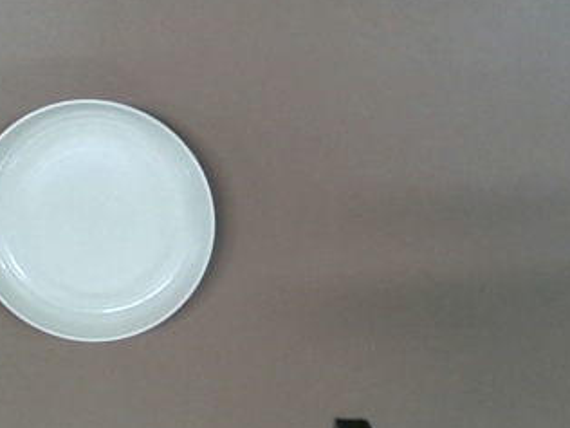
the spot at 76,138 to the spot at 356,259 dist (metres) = 0.251
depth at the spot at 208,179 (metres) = 0.570
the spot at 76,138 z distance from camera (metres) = 0.543
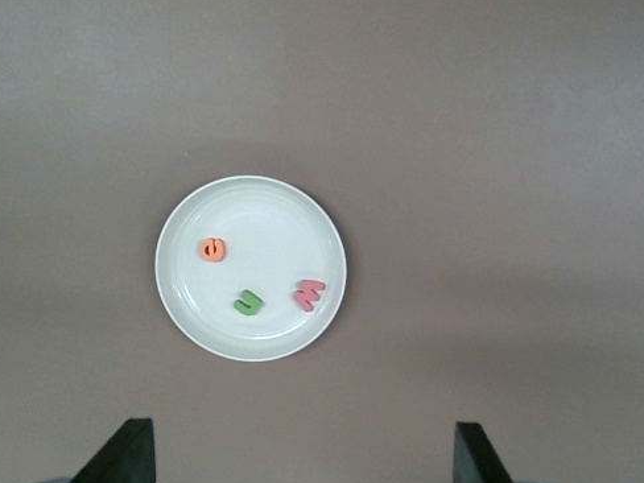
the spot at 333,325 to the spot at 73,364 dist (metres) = 0.299
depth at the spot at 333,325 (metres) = 0.565
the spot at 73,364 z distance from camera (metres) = 0.585
